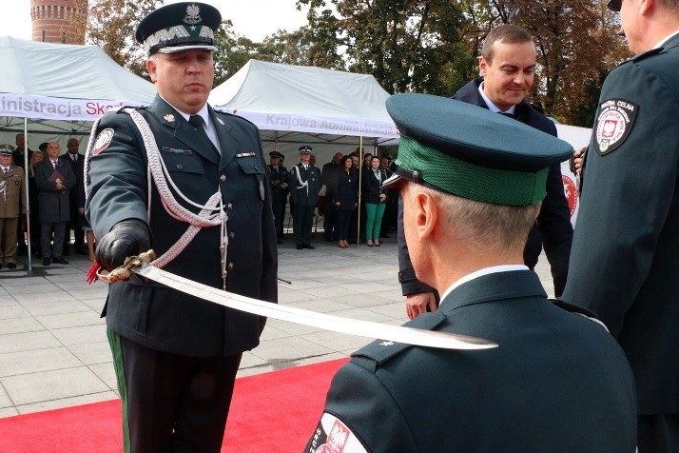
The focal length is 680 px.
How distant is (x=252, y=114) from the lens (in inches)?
436

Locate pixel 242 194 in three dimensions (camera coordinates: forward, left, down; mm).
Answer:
(2551, 370, -121)

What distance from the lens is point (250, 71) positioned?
1245 centimetres

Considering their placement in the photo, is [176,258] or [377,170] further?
[377,170]

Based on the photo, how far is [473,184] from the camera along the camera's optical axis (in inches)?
45.5

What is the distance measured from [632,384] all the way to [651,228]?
548mm

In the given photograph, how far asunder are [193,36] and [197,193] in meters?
0.58

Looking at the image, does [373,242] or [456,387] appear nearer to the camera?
[456,387]

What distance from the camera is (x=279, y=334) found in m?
6.01

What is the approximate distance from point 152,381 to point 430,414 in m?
1.58

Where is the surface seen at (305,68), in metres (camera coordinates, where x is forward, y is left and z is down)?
(13.53, 0.68, -3.17)

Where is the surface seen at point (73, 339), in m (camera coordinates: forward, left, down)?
(5.78, 2.29, 0.97)

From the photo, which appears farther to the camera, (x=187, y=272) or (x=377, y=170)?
(x=377, y=170)

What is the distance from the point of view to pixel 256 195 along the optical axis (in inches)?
103

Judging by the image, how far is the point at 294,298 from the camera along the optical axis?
7936 millimetres

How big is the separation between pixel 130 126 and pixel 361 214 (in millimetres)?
12584

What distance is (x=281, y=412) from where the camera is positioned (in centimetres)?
402

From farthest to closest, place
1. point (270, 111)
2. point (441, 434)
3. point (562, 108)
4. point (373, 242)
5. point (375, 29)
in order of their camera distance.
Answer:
point (562, 108) > point (375, 29) > point (373, 242) > point (270, 111) > point (441, 434)

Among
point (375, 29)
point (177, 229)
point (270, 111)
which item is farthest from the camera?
point (375, 29)

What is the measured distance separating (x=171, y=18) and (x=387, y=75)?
19773 mm

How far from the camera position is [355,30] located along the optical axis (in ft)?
72.8

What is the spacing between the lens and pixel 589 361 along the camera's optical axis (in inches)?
44.1

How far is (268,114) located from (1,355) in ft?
23.0
